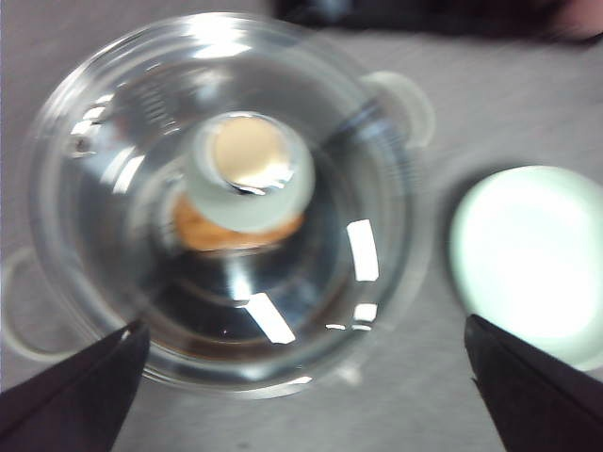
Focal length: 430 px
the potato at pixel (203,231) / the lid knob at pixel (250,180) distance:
0.107 m
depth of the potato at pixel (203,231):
0.305 m
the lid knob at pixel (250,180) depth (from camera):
0.213 m
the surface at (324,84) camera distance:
0.309 m
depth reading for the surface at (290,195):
0.236 m
